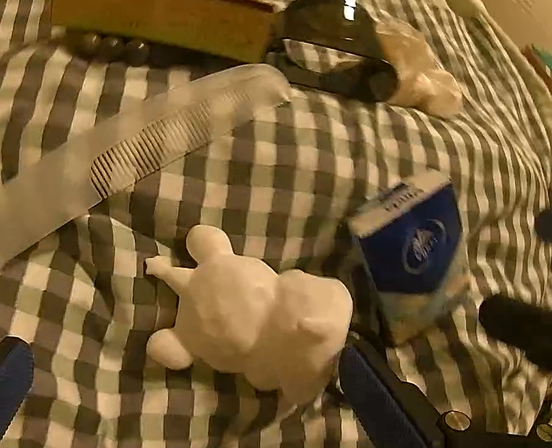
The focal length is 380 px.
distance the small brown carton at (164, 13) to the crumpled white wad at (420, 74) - 153 millimeters
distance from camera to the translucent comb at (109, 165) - 127 millimeters
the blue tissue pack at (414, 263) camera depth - 151 millimeters
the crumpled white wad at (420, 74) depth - 209 millimeters
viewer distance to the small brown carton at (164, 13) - 142 millimeters
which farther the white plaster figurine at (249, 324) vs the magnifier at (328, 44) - The magnifier
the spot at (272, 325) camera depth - 117 millimeters
